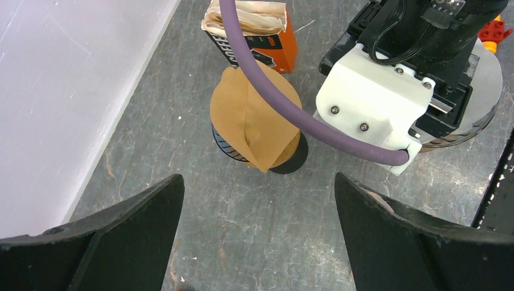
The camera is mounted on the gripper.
**Question:** Need depth of the brown paper filter located at (256, 130) from the camera. Reply in plain English.
**Answer:** Around 331 mm.

**Question:** Is the robot's tool lined up with the brown paper filter located at (256, 130), allowing 50 mm of error? (yes/no)
**Answer:** no

